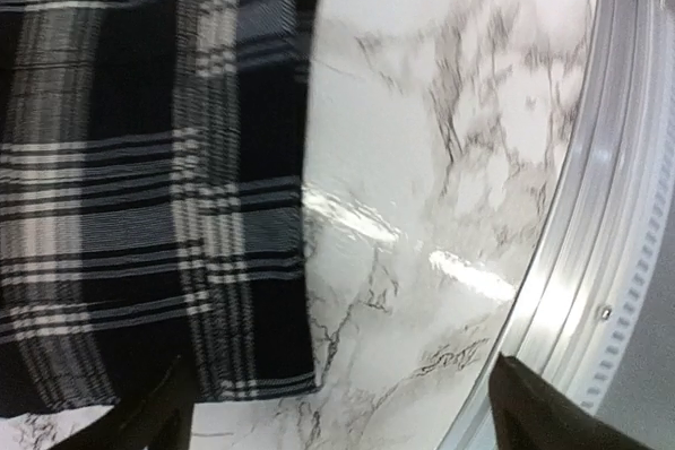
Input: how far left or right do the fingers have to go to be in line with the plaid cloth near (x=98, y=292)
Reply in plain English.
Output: Roughly 10.8 cm to the left for the plaid cloth near (x=98, y=292).
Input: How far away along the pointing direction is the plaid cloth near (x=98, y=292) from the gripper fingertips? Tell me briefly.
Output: 4.7 cm ahead.
